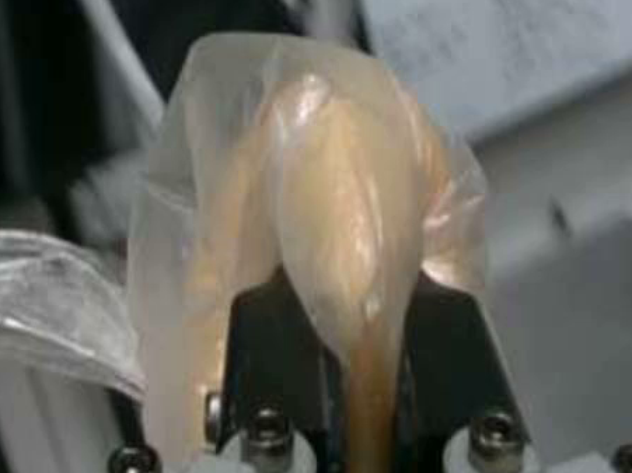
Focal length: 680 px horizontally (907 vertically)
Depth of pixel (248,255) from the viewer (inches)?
5.0 in or so.
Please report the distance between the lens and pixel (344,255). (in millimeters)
It's about 114 mm away.
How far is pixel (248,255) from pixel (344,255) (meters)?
0.022 m or so.
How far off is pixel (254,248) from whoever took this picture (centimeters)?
Around 12.7 cm.
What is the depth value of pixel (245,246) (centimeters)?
Somewhere near 12.8 cm.
